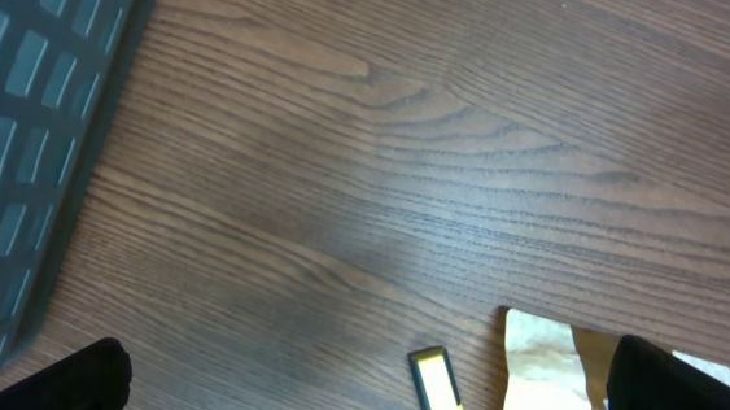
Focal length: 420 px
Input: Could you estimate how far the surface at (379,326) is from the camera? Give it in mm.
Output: I'd say 265 millimeters.
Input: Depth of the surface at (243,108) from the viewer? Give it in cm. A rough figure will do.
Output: It's about 27 centimeters away.
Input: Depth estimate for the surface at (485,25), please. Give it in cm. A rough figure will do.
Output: About 28 centimeters.
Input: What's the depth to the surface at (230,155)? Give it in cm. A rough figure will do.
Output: 27 centimeters from the camera.
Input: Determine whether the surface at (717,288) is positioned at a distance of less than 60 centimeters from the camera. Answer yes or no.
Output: yes
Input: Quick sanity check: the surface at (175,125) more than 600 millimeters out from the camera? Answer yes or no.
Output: no
